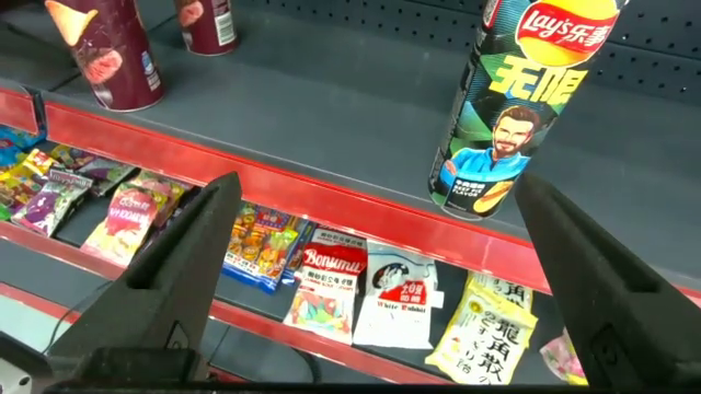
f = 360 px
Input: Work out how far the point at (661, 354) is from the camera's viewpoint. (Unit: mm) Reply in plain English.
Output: Measured from the camera, the point at (661, 354) is 67 mm away.
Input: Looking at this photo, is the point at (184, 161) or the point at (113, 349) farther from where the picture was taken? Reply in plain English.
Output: Of the point at (184, 161) and the point at (113, 349), the more remote from the camera is the point at (184, 161).
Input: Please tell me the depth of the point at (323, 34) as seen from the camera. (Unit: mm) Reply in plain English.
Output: The point at (323, 34) has a depth from the camera of 507 mm.
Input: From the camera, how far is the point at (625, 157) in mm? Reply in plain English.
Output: Along the camera's viewing axis, the point at (625, 157) is 379 mm out.
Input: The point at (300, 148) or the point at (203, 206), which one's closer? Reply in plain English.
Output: From the camera's viewpoint, the closer of the point at (203, 206) and the point at (300, 148) is the point at (203, 206).
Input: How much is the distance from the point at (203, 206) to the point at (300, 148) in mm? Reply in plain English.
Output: The straight-line distance between the point at (203, 206) and the point at (300, 148) is 241 mm.
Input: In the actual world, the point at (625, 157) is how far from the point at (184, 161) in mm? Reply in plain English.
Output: The point at (625, 157) and the point at (184, 161) sit about 447 mm from each other.
